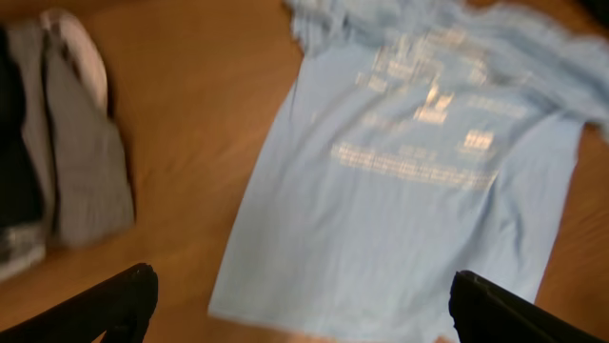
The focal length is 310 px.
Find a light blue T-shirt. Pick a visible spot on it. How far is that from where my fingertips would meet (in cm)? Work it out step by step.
Where the fingertips would meet: at (302, 281), depth ≈ 9.5 cm
Light blue T-shirt: at (409, 186), depth ≈ 46.0 cm
Forward = object depth - fingertip depth = 46.0 - 9.5 = 36.5 cm
Right of the fingertips ≈ 15.6 cm
Down from the fingertips ≈ -1.3 cm
Total distance = √(forward² + right² + down²) = √(36.5² + 15.6² + (-1.3)²) = 39.7 cm
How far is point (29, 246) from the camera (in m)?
0.32
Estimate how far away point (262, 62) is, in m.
0.46
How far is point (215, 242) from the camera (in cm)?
43.3
